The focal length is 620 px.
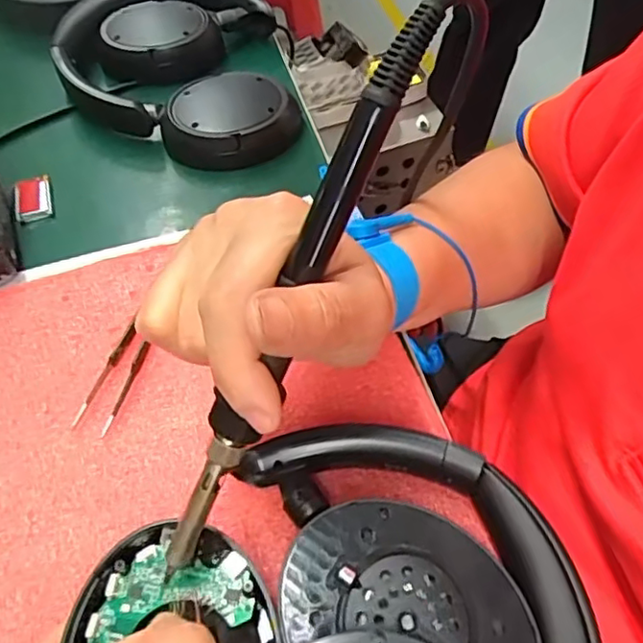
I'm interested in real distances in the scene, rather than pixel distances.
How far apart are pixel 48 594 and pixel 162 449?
0.07 metres

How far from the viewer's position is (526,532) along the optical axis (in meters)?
0.24

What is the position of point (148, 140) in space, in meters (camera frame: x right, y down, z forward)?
(-0.116, -0.122, 0.406)

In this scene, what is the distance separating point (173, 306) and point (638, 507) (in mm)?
200

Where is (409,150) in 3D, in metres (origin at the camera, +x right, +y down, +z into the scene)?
(0.093, -0.183, 0.642)

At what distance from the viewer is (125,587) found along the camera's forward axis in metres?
0.24

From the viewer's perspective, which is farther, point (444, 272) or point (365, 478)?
point (444, 272)

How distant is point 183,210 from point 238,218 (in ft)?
0.56

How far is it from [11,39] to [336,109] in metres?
0.30

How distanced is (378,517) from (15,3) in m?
0.46

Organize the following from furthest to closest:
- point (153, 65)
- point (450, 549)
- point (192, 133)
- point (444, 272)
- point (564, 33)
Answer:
1. point (564, 33)
2. point (153, 65)
3. point (192, 133)
4. point (444, 272)
5. point (450, 549)

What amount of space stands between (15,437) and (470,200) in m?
0.25

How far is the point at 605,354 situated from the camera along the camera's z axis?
0.921 ft

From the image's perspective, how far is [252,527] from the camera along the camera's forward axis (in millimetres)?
269

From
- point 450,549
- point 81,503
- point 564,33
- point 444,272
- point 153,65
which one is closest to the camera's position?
point 450,549

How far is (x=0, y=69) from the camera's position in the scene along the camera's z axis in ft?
1.58

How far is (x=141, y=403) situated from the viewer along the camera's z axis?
29.8 cm

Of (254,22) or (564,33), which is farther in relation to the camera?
(564,33)

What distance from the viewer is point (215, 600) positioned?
9.39 inches

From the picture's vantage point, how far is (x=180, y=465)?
28.3 centimetres

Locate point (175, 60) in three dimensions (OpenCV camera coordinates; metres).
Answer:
(-0.105, -0.187, 0.428)

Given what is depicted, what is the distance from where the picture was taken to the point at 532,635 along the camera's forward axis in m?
0.22

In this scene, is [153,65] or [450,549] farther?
[153,65]
